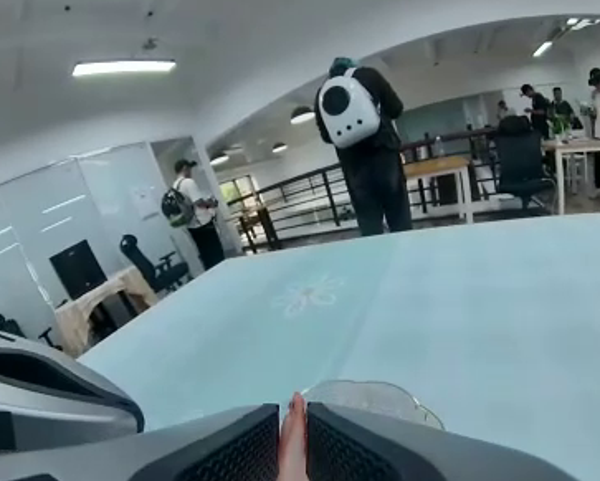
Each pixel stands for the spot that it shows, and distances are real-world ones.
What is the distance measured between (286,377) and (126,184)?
3.321 metres

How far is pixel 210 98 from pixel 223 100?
0.845 ft

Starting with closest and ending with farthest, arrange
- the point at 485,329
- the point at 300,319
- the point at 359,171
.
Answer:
the point at 485,329 → the point at 300,319 → the point at 359,171

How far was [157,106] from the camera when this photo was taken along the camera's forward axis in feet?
10.095

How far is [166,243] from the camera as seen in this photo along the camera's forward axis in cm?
303.8

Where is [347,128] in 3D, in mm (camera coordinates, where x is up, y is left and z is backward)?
(643, -267, -1373)

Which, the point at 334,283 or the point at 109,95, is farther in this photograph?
the point at 109,95

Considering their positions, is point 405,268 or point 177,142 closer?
point 405,268

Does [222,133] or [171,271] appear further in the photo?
[222,133]

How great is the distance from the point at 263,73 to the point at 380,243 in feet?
10.410

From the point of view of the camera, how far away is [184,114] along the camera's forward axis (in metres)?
3.420

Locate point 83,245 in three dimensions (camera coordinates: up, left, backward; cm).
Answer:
(1.7, 189.7, -180.7)

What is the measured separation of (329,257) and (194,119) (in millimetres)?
3877

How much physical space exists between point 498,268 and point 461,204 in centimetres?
253.9

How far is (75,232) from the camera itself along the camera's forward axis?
2145mm

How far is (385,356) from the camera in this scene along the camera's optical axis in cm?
25.9

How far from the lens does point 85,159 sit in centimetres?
231.1

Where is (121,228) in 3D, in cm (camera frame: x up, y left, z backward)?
(19.0, 208.4, -259.4)

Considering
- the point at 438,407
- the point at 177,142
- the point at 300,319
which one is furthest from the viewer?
the point at 177,142

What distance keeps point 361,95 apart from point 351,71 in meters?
0.193

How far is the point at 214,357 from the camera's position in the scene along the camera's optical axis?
0.363 metres

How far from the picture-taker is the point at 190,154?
11.903 ft

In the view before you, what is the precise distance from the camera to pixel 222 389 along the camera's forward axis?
286 mm
